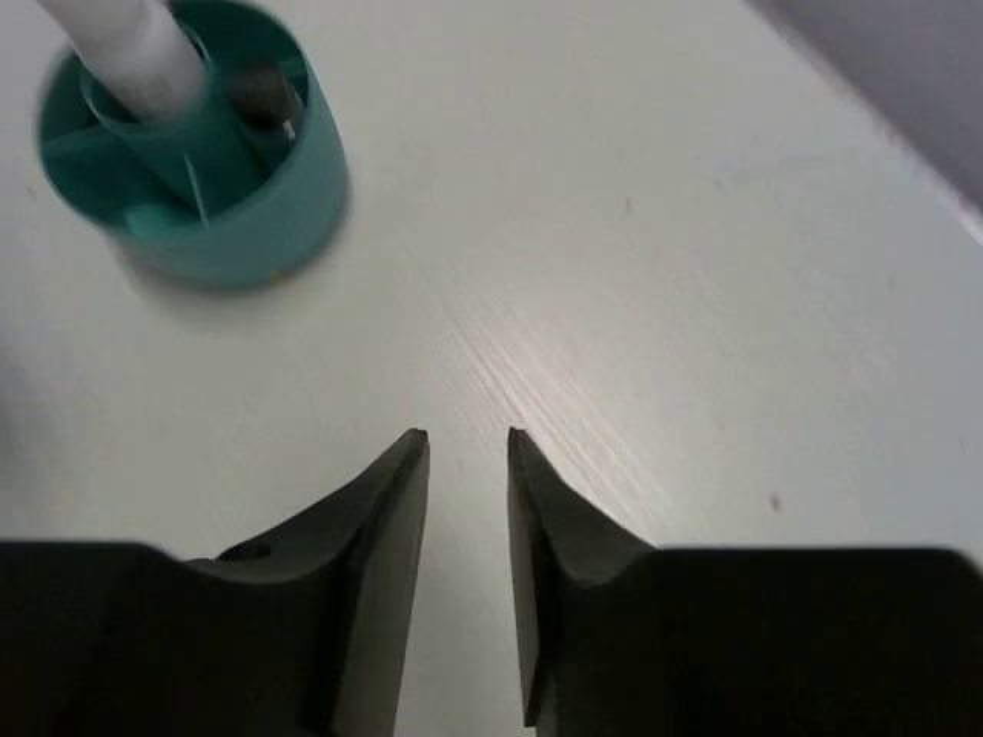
If I flick the white bottle seen at (131,42) sideways toward whichever left-or-right border of the image is closest, does it go right or left?
Answer:
Left.
Which half, top or bottom, does the teal holder seen at (220,223) occupy after the frame is given a three-quarter turn clockwise?
Answer:
Bottom.
